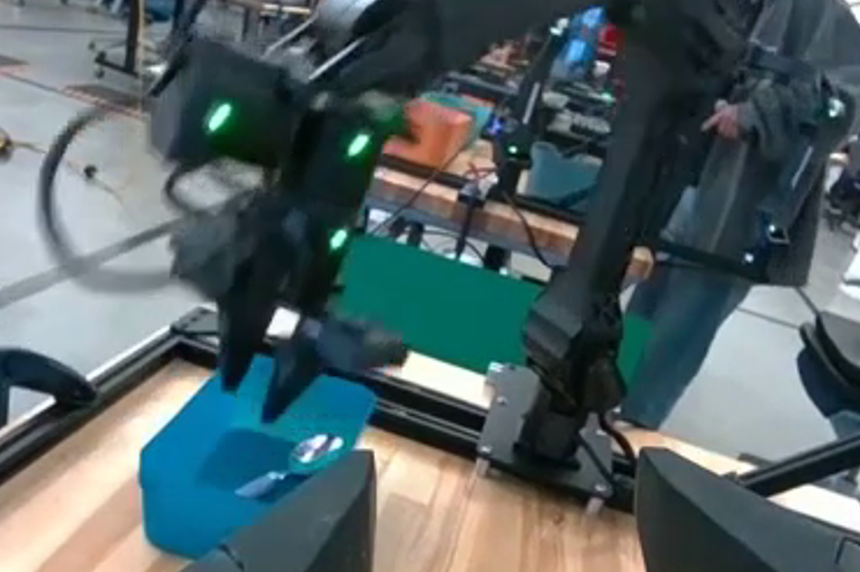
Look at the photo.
<question>Find the gripper displacement, left-right and up-down in the camera view, that aligns it with the blue bin @ column 198, row 489.</question>
<answer>left: 158 millimeters, then down: 174 millimeters</answer>
<question>How far ahead of your fingertips is the blue bin @ column 198, row 489, counting only the way the gripper faces?</question>
<answer>299 millimeters</answer>
